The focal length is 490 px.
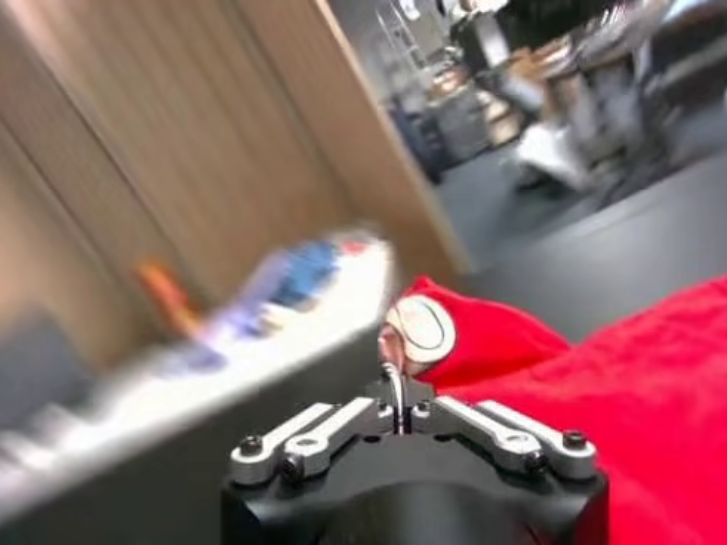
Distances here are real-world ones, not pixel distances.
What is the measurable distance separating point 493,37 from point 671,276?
2626 millimetres

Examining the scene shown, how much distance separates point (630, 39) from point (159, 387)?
2.125 metres

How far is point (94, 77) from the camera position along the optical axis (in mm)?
1244

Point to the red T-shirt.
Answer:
[675,400]

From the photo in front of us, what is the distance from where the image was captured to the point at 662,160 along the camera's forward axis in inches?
78.84

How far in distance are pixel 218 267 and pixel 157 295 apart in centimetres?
21.3

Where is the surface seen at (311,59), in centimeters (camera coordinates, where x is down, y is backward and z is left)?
(-43.9, -100.8, 10.7)

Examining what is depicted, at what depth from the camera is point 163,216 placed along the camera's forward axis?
134.8cm

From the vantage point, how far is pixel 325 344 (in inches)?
26.25

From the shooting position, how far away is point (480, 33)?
2670 mm

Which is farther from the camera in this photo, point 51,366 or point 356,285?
point 51,366

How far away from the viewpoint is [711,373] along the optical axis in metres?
0.249

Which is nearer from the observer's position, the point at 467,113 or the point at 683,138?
the point at 683,138

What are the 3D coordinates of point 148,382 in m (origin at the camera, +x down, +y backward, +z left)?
(0.228, -1.017, 0.444)

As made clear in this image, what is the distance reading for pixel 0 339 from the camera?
1074 mm

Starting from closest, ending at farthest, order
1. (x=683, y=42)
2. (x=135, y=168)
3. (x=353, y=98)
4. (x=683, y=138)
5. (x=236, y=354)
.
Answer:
(x=236, y=354) → (x=353, y=98) → (x=135, y=168) → (x=683, y=138) → (x=683, y=42)

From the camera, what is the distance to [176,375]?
91.3 cm

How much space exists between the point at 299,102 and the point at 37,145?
0.876 m
